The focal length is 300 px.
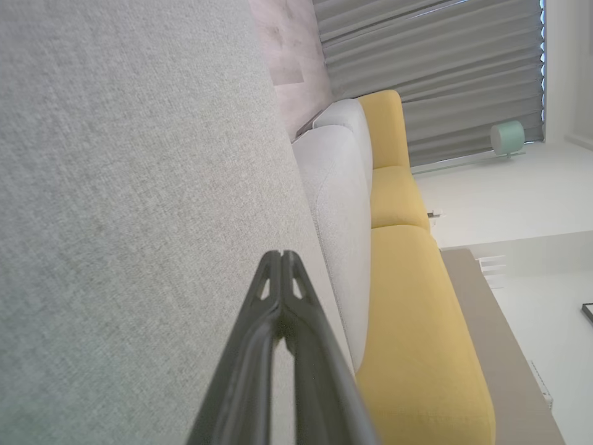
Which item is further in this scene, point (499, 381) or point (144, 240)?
point (499, 381)

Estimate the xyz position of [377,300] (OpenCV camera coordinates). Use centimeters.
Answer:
(31.1, 30.1, 117.3)

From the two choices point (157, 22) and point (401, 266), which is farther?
point (401, 266)

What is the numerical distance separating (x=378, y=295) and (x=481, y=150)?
119.14 inches

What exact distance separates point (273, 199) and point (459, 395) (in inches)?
31.63

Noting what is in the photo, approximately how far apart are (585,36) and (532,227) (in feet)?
7.61

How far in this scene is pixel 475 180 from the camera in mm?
2812

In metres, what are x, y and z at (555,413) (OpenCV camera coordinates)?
(1.032, 0.759, 1.167)

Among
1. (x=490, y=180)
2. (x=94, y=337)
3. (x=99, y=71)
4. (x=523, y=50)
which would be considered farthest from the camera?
(x=523, y=50)

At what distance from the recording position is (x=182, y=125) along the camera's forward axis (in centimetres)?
19.1

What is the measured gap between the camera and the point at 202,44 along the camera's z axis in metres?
0.23

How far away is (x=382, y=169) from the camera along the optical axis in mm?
2783

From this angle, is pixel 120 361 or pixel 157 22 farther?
pixel 157 22

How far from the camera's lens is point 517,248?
1846 mm

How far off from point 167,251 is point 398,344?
0.96 m

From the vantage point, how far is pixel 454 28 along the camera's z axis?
3.05m

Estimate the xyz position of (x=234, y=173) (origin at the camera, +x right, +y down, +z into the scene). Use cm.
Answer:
(-5.0, -3.9, 24.1)

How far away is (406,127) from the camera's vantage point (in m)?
3.53

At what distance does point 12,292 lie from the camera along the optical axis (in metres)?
0.10

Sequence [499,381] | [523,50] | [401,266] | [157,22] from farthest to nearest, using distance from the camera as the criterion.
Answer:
[523,50], [401,266], [499,381], [157,22]

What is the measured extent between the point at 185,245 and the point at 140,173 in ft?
0.16

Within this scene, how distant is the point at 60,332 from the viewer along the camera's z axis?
0.355 ft

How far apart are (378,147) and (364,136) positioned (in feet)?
2.48
